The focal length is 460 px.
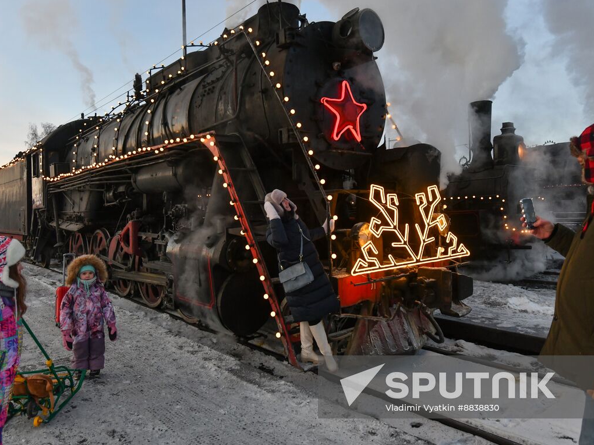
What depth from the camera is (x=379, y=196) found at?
4.23m

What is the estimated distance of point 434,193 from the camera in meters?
4.84

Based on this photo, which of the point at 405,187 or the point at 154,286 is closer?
the point at 405,187

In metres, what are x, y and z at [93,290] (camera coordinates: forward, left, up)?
(3.95, 1.77, -0.59)

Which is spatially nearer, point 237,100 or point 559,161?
point 237,100

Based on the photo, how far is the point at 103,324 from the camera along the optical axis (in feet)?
13.0

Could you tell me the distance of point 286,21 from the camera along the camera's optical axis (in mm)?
4697

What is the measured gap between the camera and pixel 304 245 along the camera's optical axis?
3736 millimetres

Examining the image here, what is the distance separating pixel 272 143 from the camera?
465 centimetres

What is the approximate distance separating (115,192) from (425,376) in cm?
519

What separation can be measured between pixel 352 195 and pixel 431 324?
1.54m

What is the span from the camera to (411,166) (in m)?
4.88

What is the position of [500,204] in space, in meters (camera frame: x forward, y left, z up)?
(9.83, -4.35, 0.39)

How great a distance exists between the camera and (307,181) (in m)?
4.49

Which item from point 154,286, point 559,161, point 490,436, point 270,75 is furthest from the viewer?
point 559,161

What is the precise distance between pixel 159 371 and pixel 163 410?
2.64 ft

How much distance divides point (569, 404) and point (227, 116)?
395cm

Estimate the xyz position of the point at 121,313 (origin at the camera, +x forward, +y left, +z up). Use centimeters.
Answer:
(610, 236, -122)

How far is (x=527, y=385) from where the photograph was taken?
3.83m

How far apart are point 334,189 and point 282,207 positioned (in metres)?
1.11

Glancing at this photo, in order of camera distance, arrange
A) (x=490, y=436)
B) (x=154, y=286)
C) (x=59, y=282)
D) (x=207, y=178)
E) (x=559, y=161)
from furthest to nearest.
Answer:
(x=559, y=161), (x=59, y=282), (x=154, y=286), (x=207, y=178), (x=490, y=436)

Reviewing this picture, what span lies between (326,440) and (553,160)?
9.89m

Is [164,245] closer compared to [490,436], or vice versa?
[490,436]
